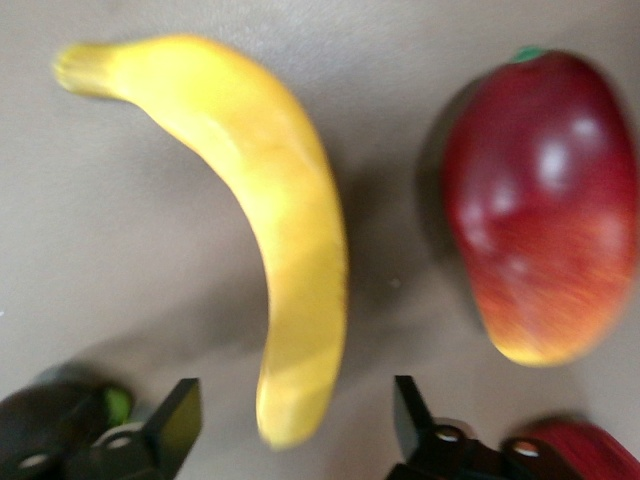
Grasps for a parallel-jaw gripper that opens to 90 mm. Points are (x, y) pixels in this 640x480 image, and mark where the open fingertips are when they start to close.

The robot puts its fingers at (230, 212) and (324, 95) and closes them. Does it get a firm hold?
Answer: Yes

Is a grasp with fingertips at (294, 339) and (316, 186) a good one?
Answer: No

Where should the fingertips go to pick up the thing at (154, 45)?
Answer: [[240, 249], [366, 197]]

